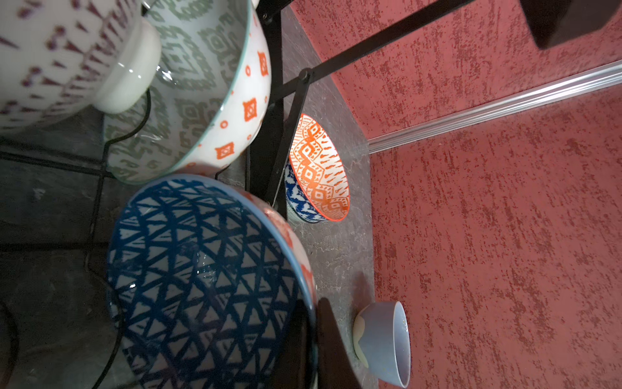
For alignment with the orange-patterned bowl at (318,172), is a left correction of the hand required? nope
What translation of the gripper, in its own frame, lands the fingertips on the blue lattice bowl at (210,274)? It's 6 cm left, 3 cm down and 5 cm forward.
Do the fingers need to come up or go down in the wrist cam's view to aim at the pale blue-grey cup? Down, in its own frame.
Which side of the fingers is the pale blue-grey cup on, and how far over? Estimate: 12 cm right.
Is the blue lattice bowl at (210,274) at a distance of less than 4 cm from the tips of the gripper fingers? nope
